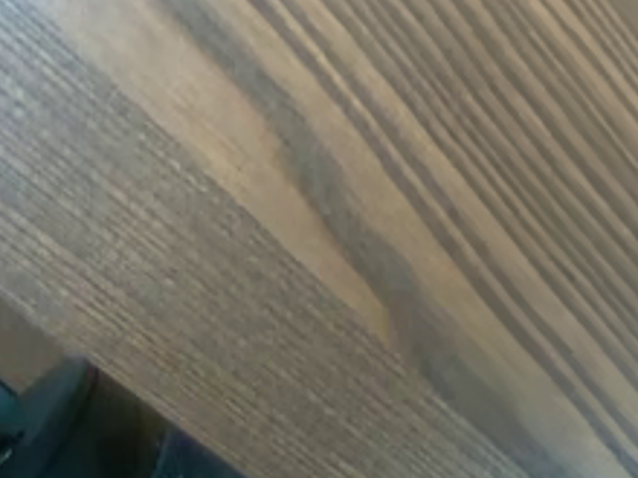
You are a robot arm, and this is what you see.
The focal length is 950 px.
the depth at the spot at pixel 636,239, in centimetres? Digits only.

33.7

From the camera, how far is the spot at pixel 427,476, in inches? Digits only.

12.1

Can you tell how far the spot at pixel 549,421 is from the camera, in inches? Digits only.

12.7

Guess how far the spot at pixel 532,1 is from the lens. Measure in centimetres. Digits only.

32.7

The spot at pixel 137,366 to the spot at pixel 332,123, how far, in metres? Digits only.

0.094

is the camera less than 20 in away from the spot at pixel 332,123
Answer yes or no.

Yes

